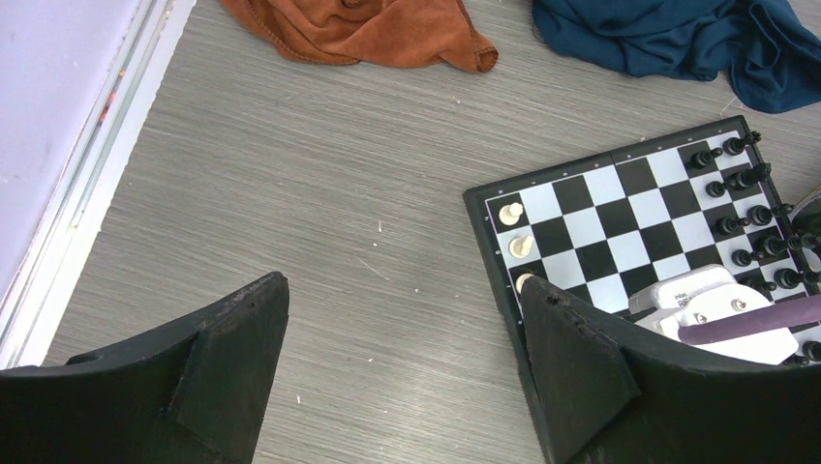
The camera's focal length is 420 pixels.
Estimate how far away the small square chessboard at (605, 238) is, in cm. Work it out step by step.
Physical size ≈ 28.4 cm
Opposite edges: (488, 271), (777, 192)
Apparent size = √((777 − 488)² + (271 − 192)²) = 300 px
Depth = focal length × physical size / apparent size = 420 × 28.4 / 300 = 39.8 cm
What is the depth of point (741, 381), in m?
0.050
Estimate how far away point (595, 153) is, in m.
0.404
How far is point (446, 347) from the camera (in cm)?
37.0
